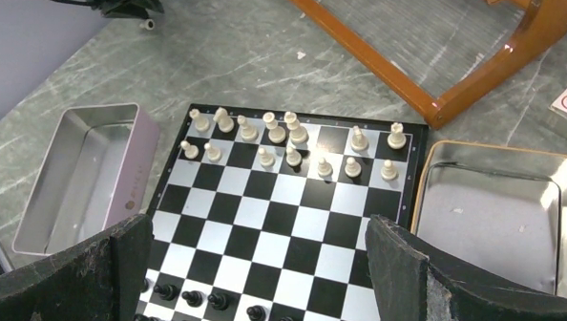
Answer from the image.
Distance of pixel (x=194, y=112) relative to pixel (x=154, y=107) in centimeters? Number only. Answer: 9.5
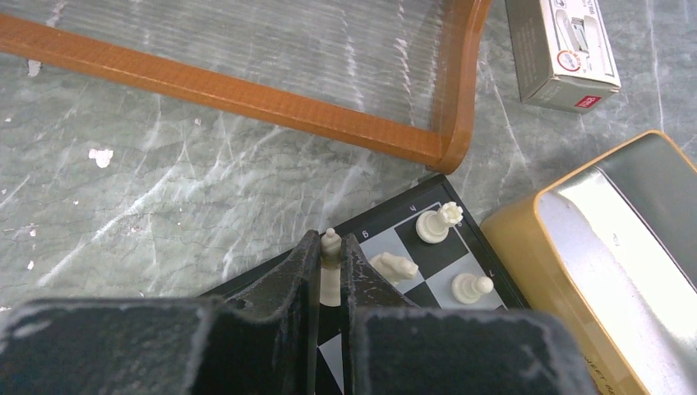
Distance of pixel (x=19, y=301) relative to pixel (x=539, y=290) in centimeters? Number only. Answer: 25.1
